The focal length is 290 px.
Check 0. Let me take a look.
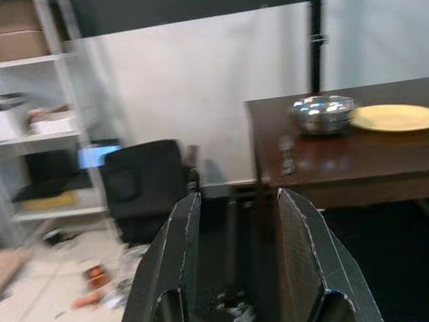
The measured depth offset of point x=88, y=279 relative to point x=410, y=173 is 70.6 cm.
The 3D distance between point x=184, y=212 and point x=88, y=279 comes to 130.5 cm.
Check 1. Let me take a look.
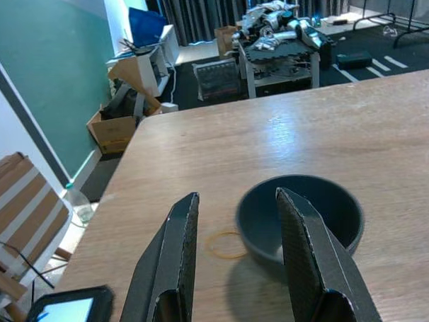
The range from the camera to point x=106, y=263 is 30.4 cm.
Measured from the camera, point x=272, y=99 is 57.2 cm away.
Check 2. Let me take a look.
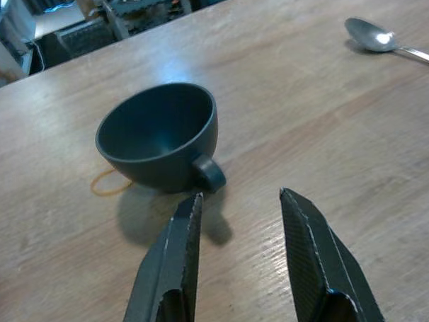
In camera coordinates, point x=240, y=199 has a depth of 22.6 cm.
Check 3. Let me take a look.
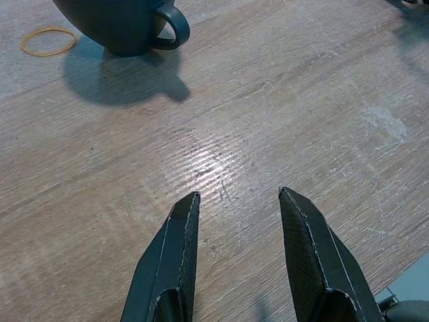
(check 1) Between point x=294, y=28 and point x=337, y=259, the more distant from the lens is point x=294, y=28.
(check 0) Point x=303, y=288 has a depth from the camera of 7.7 cm.
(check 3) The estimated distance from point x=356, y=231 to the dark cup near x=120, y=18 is 20.1 cm.
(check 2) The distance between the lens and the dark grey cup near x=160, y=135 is 26.4 cm.
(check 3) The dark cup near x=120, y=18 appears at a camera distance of 19.0 cm.
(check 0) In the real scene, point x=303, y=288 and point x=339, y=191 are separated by 47.3 cm, point to point.
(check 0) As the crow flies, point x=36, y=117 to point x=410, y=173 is 140.9 cm.
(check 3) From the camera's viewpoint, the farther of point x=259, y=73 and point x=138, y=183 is point x=259, y=73.
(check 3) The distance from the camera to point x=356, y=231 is 17.1 cm.
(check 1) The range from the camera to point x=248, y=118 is 52.1 cm.
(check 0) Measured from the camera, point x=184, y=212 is 9.1 cm away.
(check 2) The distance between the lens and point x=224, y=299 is 17.5 cm.
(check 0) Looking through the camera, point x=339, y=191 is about 50.7 cm away.
